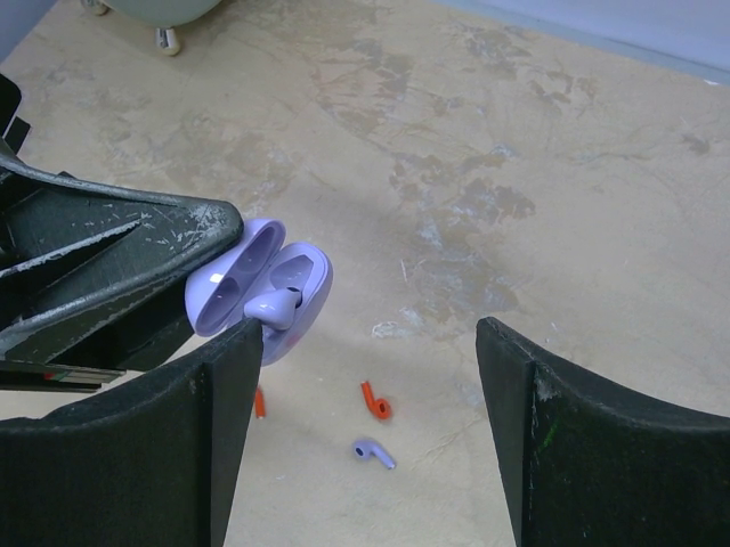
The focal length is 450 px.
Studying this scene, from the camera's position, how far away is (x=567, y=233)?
0.364 meters

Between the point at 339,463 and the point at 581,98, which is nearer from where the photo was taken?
the point at 339,463

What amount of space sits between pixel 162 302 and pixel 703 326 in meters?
0.364

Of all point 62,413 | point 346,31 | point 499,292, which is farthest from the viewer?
point 346,31

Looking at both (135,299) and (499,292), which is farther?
(499,292)

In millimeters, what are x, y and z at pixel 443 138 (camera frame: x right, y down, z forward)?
(64, -128, 406)

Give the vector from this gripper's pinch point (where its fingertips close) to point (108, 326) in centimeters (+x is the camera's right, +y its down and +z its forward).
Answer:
(-10.0, 0.2, 2.0)

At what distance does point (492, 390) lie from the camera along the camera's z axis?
0.434ft

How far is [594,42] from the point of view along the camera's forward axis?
0.436 m

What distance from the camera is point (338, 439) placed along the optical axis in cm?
33.2

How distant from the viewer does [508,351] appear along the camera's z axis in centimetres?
11.7

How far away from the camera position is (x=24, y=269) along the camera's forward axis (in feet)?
0.450

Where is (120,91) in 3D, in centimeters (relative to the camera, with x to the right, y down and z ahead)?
(-26.9, -20.0, 47.2)

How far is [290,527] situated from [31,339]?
9.81 inches

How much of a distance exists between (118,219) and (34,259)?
27 mm

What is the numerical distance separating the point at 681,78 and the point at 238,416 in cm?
47.3

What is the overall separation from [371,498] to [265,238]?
0.778 feet

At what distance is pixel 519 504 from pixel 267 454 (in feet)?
0.872

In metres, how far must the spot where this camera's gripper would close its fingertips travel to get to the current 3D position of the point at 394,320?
0.209

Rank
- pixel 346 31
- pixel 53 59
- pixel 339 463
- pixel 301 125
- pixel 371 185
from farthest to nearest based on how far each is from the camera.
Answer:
pixel 53 59, pixel 346 31, pixel 301 125, pixel 371 185, pixel 339 463

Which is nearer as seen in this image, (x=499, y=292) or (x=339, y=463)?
(x=339, y=463)

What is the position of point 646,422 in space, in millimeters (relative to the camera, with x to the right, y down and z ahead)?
(39, 20, 63)

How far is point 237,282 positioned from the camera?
154 millimetres

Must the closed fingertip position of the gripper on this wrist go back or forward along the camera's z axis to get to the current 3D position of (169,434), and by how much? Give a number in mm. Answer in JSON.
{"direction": "back", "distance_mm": 68}

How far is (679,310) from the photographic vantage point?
334 millimetres

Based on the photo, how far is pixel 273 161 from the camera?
16.50 inches

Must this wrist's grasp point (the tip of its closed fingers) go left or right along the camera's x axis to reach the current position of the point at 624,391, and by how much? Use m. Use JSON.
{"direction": "right", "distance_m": 0.050}
